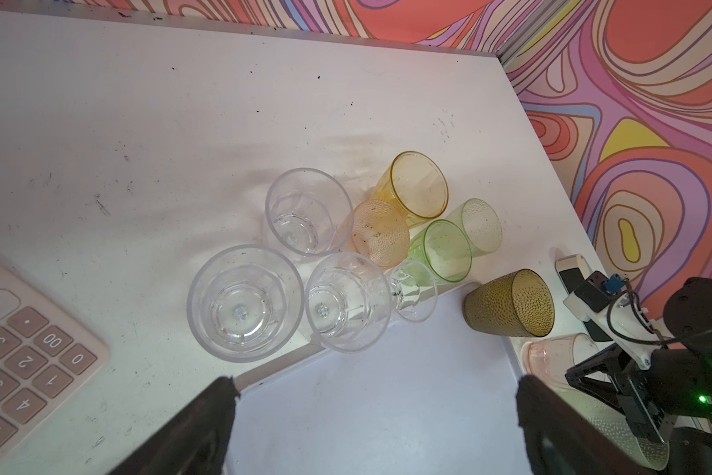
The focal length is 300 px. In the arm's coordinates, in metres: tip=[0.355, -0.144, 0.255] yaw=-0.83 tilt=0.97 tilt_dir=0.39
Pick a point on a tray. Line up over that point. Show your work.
Tray: pixel (398, 417)
Where the gripper would land: (262, 380)
Error right in the image ≈ 0.155 m
Error up in the image ≈ -0.039 m
Image right, in the arm's axes = (cos(yaw), sin(yaw)) = (cos(-0.83), sin(-0.83)) = (0.675, -0.738)
Image up, in the arm's axes = (-sin(yaw), cos(yaw)) = (0.738, 0.675)
Move = error right · image right + error up · image up = 0.155 · (0.675, -0.738) + (-0.039) · (0.738, 0.675) = (0.076, -0.141) m
Goal = tip + move = (0.355, -0.144) + (0.076, -0.141) = (0.431, -0.285) m
Length of the move = √(0.076² + (-0.141)²) = 0.160 m
Lined up already (within 0.02 m)? 0.160 ≥ 0.02, so no
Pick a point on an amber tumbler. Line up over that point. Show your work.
Amber tumbler: pixel (510, 307)
Where the gripper would land: (262, 380)
Error right in the image ≈ 0.257 m
Error up in the image ≈ 0.070 m
Image right, in the arm's axes = (cos(yaw), sin(yaw)) = (cos(-0.83), sin(-0.83)) = (0.675, -0.738)
Image up, in the arm's axes = (-sin(yaw), cos(yaw)) = (0.738, 0.675)
Move = error right · image right + error up · image up = 0.257 · (0.675, -0.738) + 0.070 · (0.738, 0.675) = (0.225, -0.142) m
Goal = tip + move = (0.355, -0.144) + (0.225, -0.142) = (0.580, -0.286) m
Length of the move = √(0.225² + (-0.142)²) = 0.266 m
Lined up already (within 0.02 m)? 0.266 ≥ 0.02, so no
